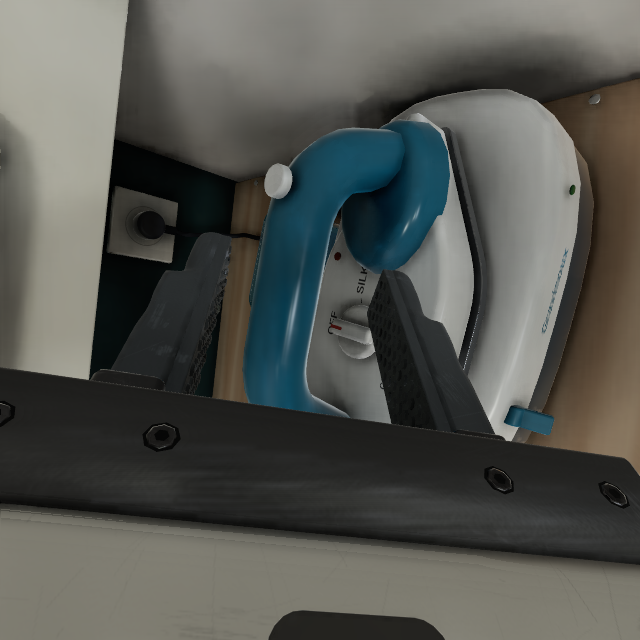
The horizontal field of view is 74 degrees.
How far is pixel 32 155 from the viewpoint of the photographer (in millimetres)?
217

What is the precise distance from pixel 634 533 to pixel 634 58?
33.6cm

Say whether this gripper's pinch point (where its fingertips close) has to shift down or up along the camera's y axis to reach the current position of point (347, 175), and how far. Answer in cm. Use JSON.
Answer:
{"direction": "up", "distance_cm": 5.7}

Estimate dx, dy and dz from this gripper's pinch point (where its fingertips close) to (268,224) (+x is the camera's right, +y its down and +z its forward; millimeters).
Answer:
(-20, -32, 60)

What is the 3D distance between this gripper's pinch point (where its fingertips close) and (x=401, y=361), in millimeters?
53

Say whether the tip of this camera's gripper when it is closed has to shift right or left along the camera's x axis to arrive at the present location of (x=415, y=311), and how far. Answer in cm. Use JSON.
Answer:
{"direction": "right", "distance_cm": 3.5}

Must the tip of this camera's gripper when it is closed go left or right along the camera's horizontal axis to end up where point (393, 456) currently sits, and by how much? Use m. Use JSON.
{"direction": "right", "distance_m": 0.017}

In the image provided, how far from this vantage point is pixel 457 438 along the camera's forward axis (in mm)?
71

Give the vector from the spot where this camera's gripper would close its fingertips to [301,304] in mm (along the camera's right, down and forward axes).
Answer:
(-3, 8, 59)

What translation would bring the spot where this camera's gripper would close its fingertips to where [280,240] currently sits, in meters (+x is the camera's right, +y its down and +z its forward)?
(-0.013, -0.023, 0.054)

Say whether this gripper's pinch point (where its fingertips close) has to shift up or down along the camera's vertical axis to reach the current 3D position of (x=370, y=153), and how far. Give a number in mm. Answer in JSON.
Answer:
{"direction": "up", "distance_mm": 71}

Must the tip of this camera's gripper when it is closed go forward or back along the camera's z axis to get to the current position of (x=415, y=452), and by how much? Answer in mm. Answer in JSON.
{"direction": "back", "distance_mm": 86}

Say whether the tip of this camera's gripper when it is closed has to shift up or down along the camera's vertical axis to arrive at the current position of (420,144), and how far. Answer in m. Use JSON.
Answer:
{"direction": "up", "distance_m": 0.082}

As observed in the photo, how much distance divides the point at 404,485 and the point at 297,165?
179mm

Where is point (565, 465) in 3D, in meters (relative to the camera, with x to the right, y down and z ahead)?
(0.041, 0.025, 0.072)

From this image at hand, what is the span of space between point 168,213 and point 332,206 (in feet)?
1.41

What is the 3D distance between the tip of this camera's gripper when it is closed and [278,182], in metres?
0.07

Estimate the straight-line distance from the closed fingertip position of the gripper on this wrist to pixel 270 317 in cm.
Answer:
6.2

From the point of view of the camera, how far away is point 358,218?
25.8cm

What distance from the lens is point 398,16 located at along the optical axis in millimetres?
265
